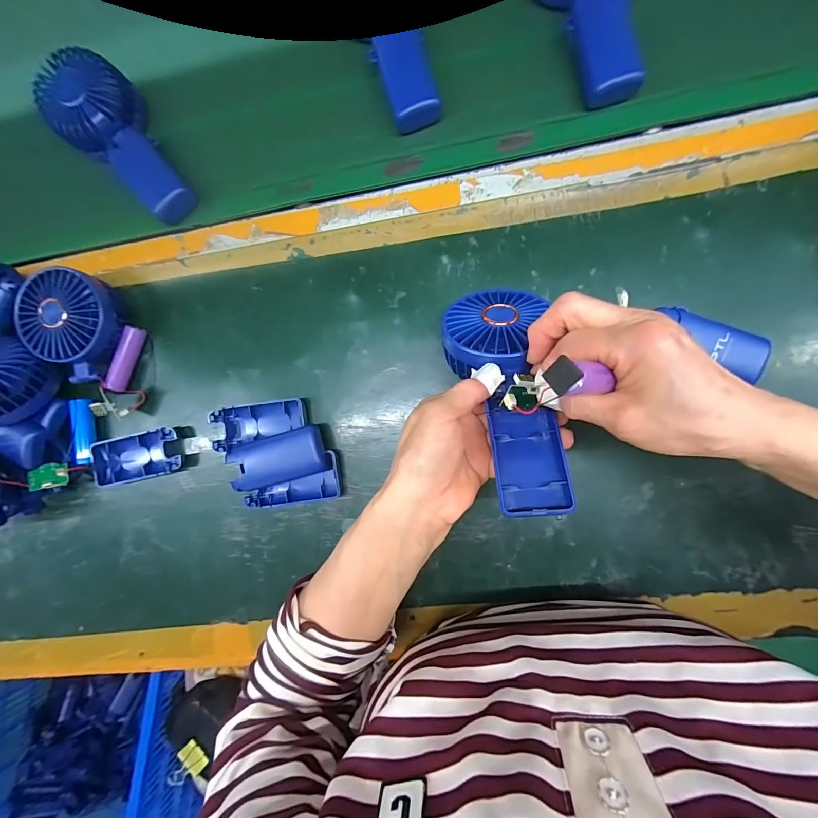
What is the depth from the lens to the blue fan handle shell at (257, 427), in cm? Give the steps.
Edges: (212, 443), (307, 412)
True size parallel to the image plane ≈ 9.6 cm
Apparent size = √((307 − 212)² + (443 − 412)²) = 100 px
Focal length ≈ 360 px
Depth = focal length × true size / apparent size = 360 × 9.6 / 100 = 34.6 cm
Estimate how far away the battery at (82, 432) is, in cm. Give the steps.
Edges: (80, 399), (86, 465)
True size parallel to the image plane ≈ 6.6 cm
Apparent size = √((86 − 80)² + (465 − 399)²) = 66 px
Depth = focal length × true size / apparent size = 360 × 6.6 / 66 = 36.0 cm
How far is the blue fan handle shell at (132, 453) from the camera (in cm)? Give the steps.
Edges: (93, 474), (184, 454)
True size parallel to the image plane ≈ 9.2 cm
Apparent size = √((184 − 93)² + (474 − 454)²) = 93 px
Depth = focal length × true size / apparent size = 360 × 9.2 / 93 = 35.6 cm
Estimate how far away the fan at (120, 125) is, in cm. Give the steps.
Edges: (38, 73), (196, 204)
True size parallel to the image plane ≈ 19.9 cm
Apparent size = √((196 − 38)² + (204 − 73)²) = 205 px
Depth = focal length × true size / apparent size = 360 × 19.9 / 205 = 34.9 cm
